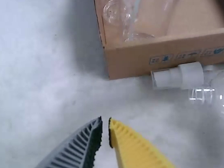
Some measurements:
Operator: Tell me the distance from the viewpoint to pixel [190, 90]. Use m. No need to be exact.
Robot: 0.17
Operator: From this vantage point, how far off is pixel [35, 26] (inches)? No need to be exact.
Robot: 8
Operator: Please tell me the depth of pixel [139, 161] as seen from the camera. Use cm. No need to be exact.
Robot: 9
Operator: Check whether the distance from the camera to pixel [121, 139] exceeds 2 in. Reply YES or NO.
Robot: YES
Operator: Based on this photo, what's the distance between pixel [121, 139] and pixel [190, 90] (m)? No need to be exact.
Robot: 0.10
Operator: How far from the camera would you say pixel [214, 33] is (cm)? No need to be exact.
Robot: 13
